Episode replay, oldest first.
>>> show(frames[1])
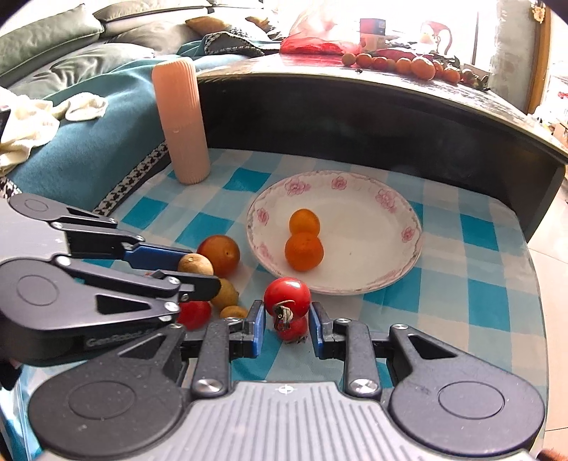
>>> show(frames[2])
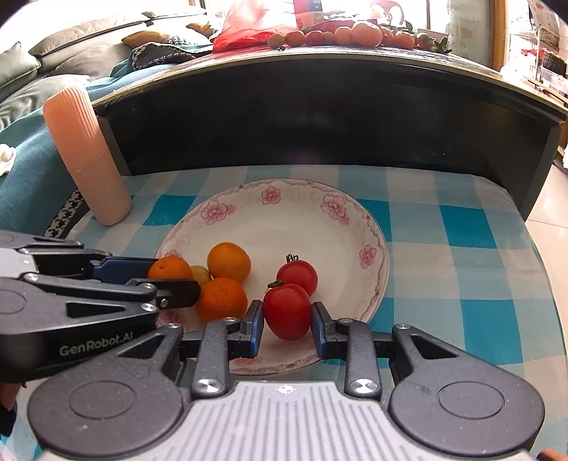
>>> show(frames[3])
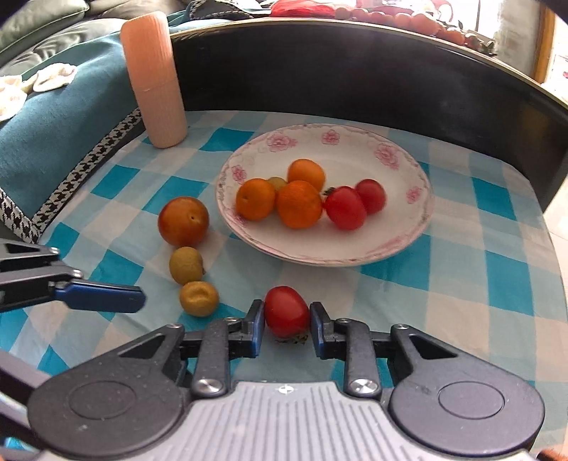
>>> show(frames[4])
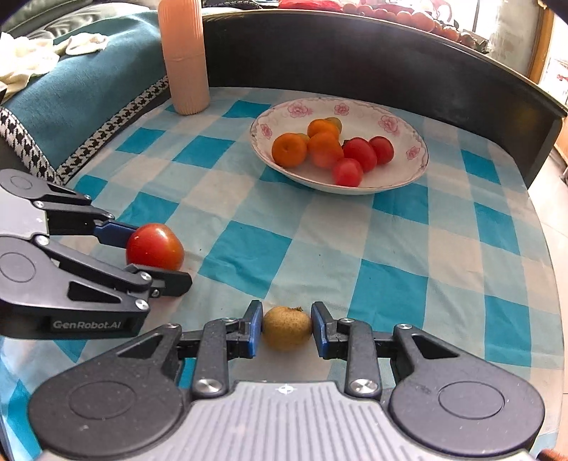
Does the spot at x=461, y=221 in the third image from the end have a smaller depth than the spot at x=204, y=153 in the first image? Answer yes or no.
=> yes
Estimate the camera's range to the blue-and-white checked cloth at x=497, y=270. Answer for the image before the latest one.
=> around 17.5 centimeters
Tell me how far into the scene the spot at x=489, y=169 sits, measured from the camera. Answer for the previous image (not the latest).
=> around 25.1 centimeters
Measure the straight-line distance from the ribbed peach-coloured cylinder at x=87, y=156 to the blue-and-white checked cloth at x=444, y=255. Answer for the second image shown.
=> around 37.4 centimeters
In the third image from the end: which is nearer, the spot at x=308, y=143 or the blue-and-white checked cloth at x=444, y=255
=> the blue-and-white checked cloth at x=444, y=255
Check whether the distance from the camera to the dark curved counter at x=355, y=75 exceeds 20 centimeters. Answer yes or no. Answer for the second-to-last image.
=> yes
